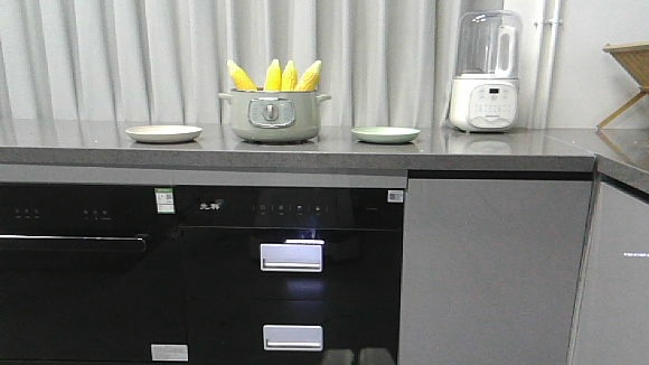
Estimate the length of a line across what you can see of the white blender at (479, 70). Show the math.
Real size ≈ 21.1 cm
Edges: (455, 70), (517, 72)
Size in the image = √((517 − 455)² + (72 − 70)²) = 62 px
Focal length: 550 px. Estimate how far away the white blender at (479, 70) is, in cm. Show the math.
Distance = focal length × real size / size in the image = 550 × 21.1 / 62 = 187.2 cm
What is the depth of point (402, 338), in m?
1.535
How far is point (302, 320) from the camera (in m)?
1.524
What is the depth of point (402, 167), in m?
1.364
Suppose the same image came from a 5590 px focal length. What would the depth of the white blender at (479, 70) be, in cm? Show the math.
Distance = focal length × real size / size in the image = 5590 × 21.1 / 62 = 1902.4 cm
